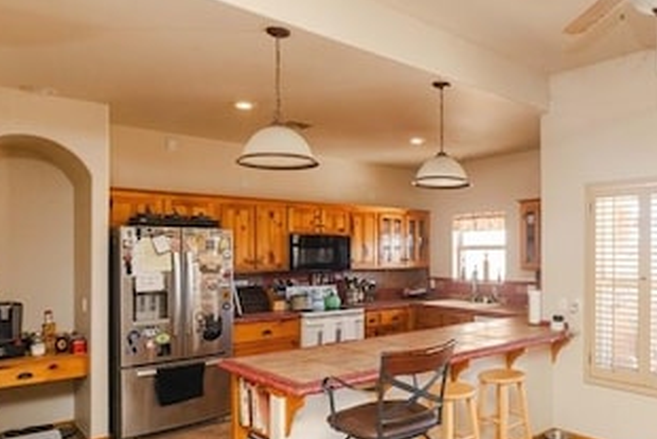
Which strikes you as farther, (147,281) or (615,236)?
(147,281)

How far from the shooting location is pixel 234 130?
19.7ft

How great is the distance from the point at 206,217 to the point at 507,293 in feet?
11.8

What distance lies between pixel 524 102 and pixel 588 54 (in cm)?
59

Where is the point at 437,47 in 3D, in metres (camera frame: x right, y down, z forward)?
(0.76, -1.12, 3.59)

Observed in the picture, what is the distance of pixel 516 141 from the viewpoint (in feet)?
19.0

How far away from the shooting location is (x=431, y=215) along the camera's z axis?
25.6 feet

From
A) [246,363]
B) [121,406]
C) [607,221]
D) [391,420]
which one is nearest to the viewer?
[391,420]

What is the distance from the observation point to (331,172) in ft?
24.1

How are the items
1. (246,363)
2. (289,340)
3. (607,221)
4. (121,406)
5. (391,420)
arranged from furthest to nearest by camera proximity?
(289,340) → (121,406) → (607,221) → (246,363) → (391,420)

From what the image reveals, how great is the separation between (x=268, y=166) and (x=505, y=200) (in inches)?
159

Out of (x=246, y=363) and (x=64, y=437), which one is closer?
(x=246, y=363)

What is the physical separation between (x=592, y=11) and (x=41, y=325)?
5.07 meters

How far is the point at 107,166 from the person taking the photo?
5001 mm

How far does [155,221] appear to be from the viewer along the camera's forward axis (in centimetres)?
522

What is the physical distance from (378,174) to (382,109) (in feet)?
10.1

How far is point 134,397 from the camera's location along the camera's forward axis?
4886mm

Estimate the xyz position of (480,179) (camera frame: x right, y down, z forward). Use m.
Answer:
(2.05, -0.53, 6.94)

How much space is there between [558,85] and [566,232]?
47.5 inches

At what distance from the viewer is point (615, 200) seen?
3.71 metres

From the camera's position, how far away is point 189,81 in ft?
14.3

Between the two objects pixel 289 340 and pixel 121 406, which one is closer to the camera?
pixel 121 406

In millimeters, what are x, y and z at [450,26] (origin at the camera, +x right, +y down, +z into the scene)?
(833, -1254, 3558)
